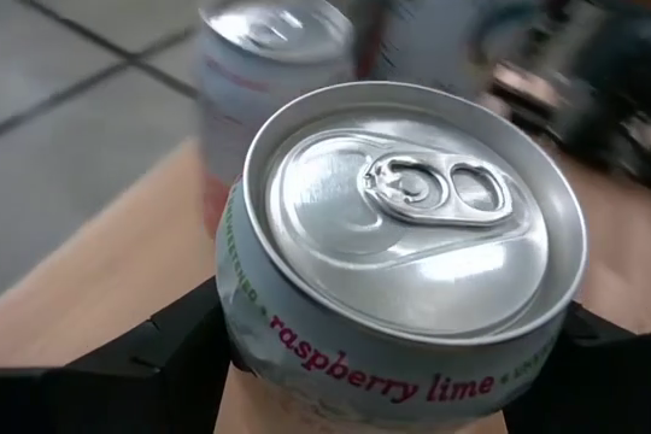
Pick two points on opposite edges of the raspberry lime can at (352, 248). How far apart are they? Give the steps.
True span ~ 6.3 cm
Opposite edges: (229, 199), (559, 331)
Span in the image = sqrt((559 - 229)**2 + (331 - 199)**2) = 355 px
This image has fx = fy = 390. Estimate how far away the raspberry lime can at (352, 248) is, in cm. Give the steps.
Distance = focal length * true span / span in the image = 390 * 6.3 / 355 = 6.9 cm
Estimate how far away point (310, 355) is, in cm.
6.3
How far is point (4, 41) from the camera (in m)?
1.83
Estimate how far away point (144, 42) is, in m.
2.01
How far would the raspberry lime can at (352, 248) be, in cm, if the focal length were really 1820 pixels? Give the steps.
Distance = focal length * true span / span in the image = 1820 * 6.3 / 355 = 32.3 cm
